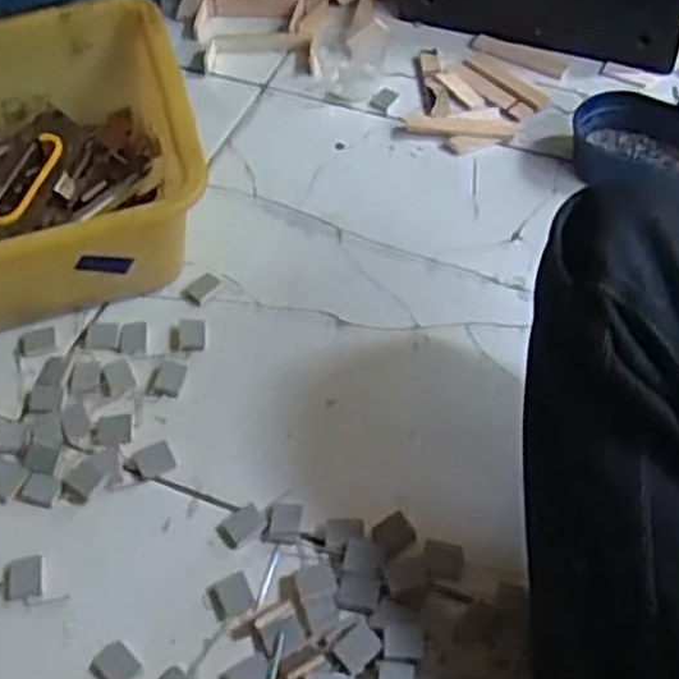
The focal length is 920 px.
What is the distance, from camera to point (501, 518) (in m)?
0.599

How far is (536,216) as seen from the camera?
0.748m

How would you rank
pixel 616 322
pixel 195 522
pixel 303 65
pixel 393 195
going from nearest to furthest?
pixel 616 322, pixel 195 522, pixel 393 195, pixel 303 65

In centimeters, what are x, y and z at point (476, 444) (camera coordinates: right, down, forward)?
(9.5, 7.0, 64.0)

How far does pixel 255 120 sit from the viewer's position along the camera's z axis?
841 millimetres

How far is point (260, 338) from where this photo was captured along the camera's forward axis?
70.3 cm

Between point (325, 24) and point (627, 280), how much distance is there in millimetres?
541

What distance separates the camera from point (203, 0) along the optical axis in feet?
3.031

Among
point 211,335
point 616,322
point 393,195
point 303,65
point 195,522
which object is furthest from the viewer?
point 303,65

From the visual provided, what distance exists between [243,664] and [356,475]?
0.444ft

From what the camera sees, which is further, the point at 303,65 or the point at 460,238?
the point at 303,65

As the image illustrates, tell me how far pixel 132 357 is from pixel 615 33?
0.520 meters

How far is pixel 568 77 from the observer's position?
850 millimetres

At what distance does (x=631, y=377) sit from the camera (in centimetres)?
45.3

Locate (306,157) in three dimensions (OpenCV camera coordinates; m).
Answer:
(-0.029, -0.163, 0.811)

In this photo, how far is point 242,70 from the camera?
34.78 inches

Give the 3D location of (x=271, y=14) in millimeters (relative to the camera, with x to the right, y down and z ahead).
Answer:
(-70, -338, 935)

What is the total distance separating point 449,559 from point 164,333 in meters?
0.268

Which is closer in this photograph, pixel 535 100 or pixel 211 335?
pixel 211 335

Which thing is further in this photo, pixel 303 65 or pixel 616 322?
pixel 303 65

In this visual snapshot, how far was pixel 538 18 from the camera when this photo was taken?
840 mm

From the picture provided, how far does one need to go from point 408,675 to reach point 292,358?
0.241 metres

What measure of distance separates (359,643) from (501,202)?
0.379m
